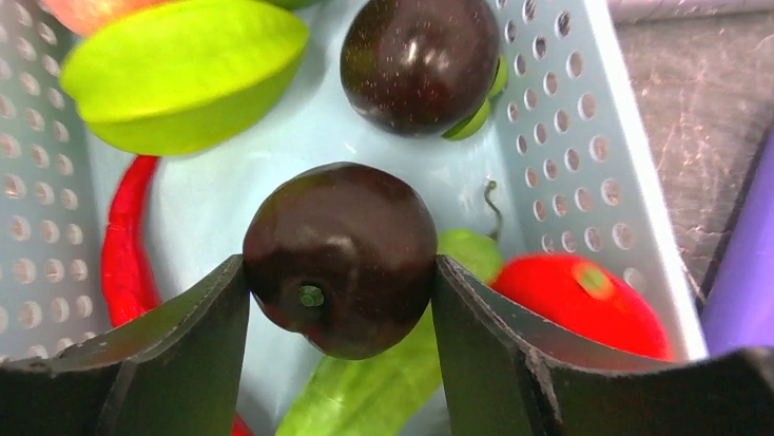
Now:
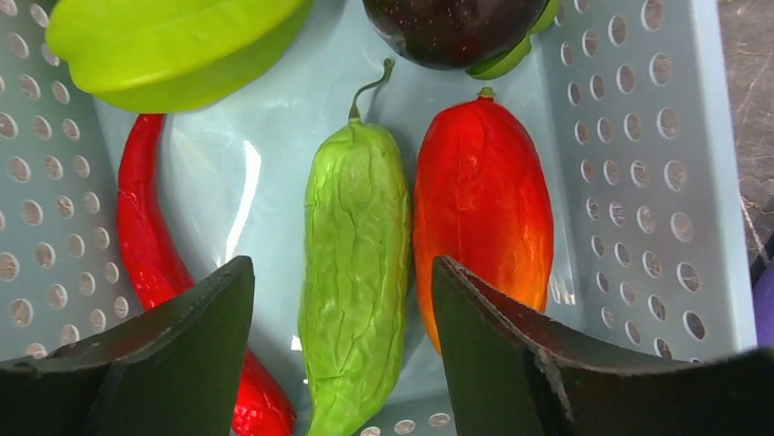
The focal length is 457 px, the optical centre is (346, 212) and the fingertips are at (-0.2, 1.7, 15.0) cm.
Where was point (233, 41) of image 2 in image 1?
[232, 84]
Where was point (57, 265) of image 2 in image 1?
[34, 284]
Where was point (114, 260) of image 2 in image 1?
[89, 292]
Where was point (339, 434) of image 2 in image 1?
out of view
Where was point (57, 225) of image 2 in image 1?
[40, 245]
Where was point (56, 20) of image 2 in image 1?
[73, 60]
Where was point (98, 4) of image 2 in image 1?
[116, 46]
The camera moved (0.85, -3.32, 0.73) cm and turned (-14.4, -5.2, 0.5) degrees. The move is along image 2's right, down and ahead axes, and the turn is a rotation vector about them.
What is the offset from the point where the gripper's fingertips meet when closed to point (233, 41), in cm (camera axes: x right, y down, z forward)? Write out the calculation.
In image 1: (232, 84)
Lens distortion: small
Without the rotation = (232, 84) rotated by (14.4, 5.2, -0.5) degrees = (264, -47)
Shift in y = -47 − 41 = -88 px
Pixels from centre = -47 − 212 = -259 px
Depth = (focal length × move down − pixels from centre × move ahead) ÷ shift = (457 × (-3.32) − (-259) × 0.73) ÷ (-88) = (-1517.24 − (-189.07)) ÷ (-88) = -1328.17 ÷ (-88) = 15.1 cm
Right of the camera = (x − centre x) × depth ÷ focal length = (233 − 346) × 15.1 ÷ 457 = -3.7 cm
Down from the camera = (y − centre y) × depth ÷ focal length = (41 − 212) × 15.1 ÷ 457 = -5.7 cm
Offset = (right, down, depth) − fingertips = (-3.7, -5.7, 15.1) − (-0.2, 1.7, 15.0) = (-3.5, -7.4, 0.1) cm
Is that point where the fingertips would close? no
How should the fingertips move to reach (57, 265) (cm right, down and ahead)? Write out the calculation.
In image 1: (34, 284)
Lens distortion: small
Without the rotation = (34, 284) rotated by (14.4, 5.2, -0.5) degrees = (94, 170)
Shift in y = 170 − 265 = -95 px
Pixels from centre = 170 − 212 = -42 px
Depth = (focal length × move down − pixels from centre × move ahead) ÷ shift = (457 × (-3.32) − (-42) × 0.73) ÷ (-95) = (-1517.24 − (-30.66)) ÷ (-95) = -1486.58 ÷ (-95) = 15.6 cm
Right of the camera = (x − centre x) × depth ÷ focal length = (57 − 346) × 15.6 ÷ 457 = -9.9 cm
Down from the camera = (y − centre y) × depth ÷ focal length = (265 − 212) × 15.6 ÷ 457 = 1.8 cm
Offset = (right, down, depth) − fingertips = (-9.9, 1.8, 15.6) − (-0.2, 1.7, 15.0) = (-9.7, 0.1, 0.6) cm
Is that point where the fingertips would close? no
